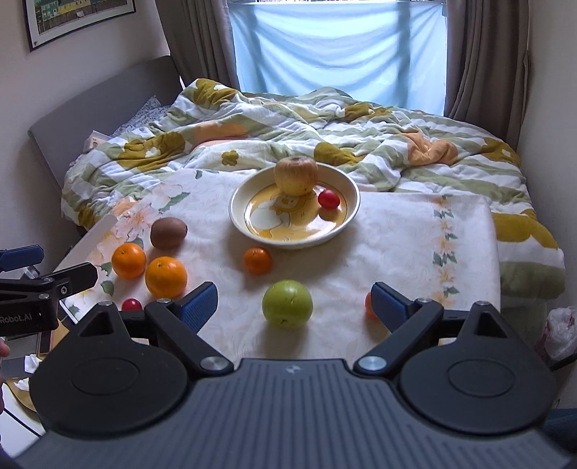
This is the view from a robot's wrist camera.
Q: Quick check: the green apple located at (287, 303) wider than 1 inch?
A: Yes.
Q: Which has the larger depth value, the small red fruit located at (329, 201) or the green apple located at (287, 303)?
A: The small red fruit.
